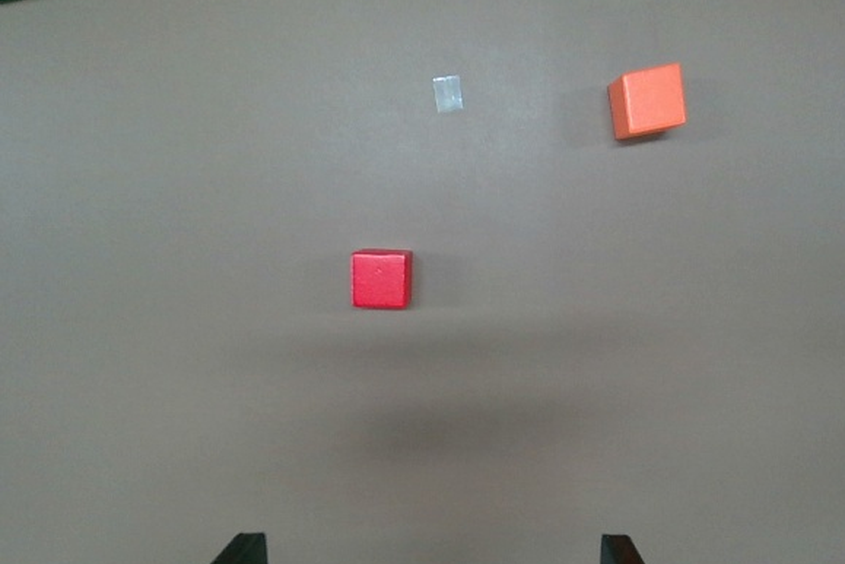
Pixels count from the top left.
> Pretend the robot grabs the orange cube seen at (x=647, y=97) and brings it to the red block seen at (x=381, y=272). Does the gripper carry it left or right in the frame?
Left.
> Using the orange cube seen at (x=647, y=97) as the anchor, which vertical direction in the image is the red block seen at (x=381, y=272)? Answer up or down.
Down.
